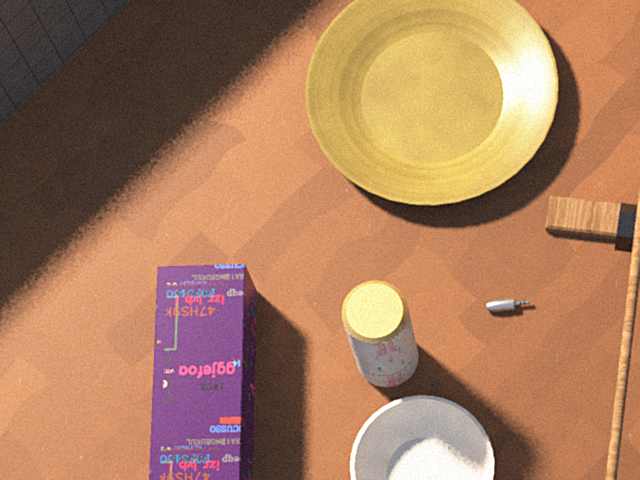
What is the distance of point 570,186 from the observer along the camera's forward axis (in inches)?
66.42

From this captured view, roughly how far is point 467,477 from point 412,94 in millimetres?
355

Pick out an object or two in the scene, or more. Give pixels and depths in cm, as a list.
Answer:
- plug [504, 304]: 164.6 cm
- can [380, 333]: 151.9 cm

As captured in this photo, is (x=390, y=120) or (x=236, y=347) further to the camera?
(x=390, y=120)

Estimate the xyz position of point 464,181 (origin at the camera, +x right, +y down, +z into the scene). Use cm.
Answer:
(12.6, -5.1, 168.3)

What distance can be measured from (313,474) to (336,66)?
372 millimetres

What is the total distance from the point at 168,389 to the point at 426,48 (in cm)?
40.1

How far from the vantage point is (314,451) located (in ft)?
5.350

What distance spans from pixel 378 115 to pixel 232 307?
241 millimetres

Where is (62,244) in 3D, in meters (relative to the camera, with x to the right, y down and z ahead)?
(-0.230, 0.004, 1.722)

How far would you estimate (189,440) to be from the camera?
157.3 cm

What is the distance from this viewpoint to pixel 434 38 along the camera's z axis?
1746 mm

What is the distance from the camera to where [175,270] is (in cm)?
162.5

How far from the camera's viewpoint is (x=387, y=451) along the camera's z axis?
1.616 metres

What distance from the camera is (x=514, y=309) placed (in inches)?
64.93

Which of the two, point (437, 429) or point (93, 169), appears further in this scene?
point (93, 169)

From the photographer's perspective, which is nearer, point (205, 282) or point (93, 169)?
point (205, 282)

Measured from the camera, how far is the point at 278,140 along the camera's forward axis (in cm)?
173.3
